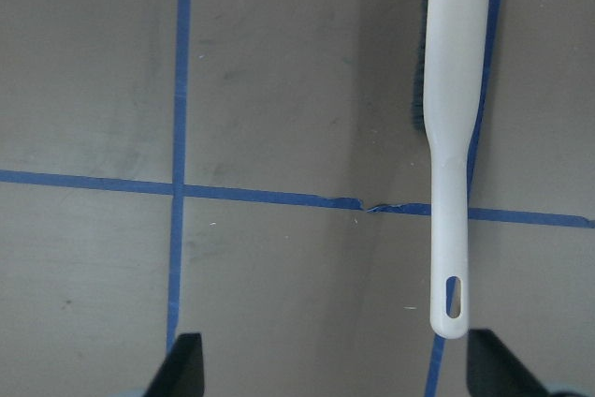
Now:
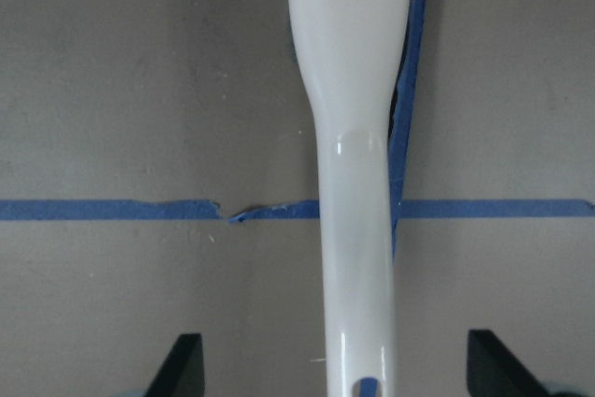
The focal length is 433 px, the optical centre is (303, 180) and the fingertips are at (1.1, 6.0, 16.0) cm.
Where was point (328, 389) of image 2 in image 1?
[433, 285]
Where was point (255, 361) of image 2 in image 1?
[371, 305]
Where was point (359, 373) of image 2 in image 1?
[450, 273]
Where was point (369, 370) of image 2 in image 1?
[455, 272]
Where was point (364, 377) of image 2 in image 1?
[452, 276]
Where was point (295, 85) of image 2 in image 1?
[412, 139]
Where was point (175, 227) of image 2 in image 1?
[336, 213]
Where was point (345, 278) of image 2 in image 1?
[445, 228]
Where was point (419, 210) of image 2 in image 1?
[478, 214]
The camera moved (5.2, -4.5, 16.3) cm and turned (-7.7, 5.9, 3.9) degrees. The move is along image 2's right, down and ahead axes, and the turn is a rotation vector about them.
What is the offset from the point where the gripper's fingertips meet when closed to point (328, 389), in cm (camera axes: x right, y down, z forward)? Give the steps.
In image 1: (433, 285)
Lens distortion: small
Without the rotation = (433, 285) rotated by (7.7, -5.9, -3.9) degrees = (388, 216)
Shift in y = 216 - 389 = -173 px
Pixels from centre = 216 - 180 = 36 px
Depth = (focal length × move down - pixels from centre × move ahead) / shift = (433 × (-4.5) - 36 × 16.3) / (-173) = (-1948.5 - 586.8) / (-173) = -2535.3 / (-173) = 14.7 cm
Right of the camera = (x - centre x) × depth / focal length = (328 - 303) × 14.7 / 433 = 0.8 cm
Down from the camera = (y - centre y) × depth / focal length = (389 - 180) × 14.7 / 433 = 7.1 cm
Offset = (right, down, depth) - fingertips = (0.8, 7.1, 14.7) - (1.1, 6.0, 16.0) = (-0.3, 1.1, -1.3) cm
Between the fingers? yes
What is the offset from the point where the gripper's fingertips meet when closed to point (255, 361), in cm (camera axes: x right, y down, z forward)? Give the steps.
In image 1: (371, 305)
Lens distortion: small
Without the rotation = (371, 305) rotated by (7.7, -5.9, -3.9) degrees = (331, 240)
Shift in y = 240 - 361 = -121 px
Pixels from centre = 240 - 180 = 60 px
Depth = (focal length × move down - pixels from centre × move ahead) / shift = (433 × (-4.5) - 60 × 16.3) / (-121) = (-1948.5 - 978) / (-121) = -2926.5 / (-121) = 24.2 cm
Right of the camera = (x - centre x) × depth / focal length = (255 - 303) × 24.2 / 433 = -2.7 cm
Down from the camera = (y - centre y) × depth / focal length = (361 - 180) × 24.2 / 433 = 10.1 cm
Offset = (right, down, depth) - fingertips = (-2.7, 10.1, 24.2) - (1.1, 6.0, 16.0) = (-3.8, 4.1, 8.2) cm
Between the fingers? no
